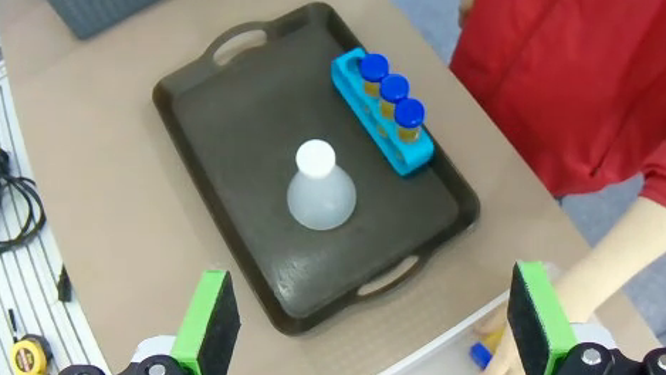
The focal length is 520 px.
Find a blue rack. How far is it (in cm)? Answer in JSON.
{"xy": [386, 124], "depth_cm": 61.7}
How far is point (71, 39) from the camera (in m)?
0.738
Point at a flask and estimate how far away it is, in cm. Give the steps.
Location: (320, 193)
Edges: (288, 184), (354, 184)
Apparent size = 354 - 288 = 66 px
True size ≈ 7.4 cm
Distance from the camera = focal length × true size / apparent size = 520 × 7.4 / 66 = 58.3 cm
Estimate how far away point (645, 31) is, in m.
0.471
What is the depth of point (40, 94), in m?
0.693
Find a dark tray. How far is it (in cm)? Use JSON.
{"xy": [239, 138], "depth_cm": 66.6}
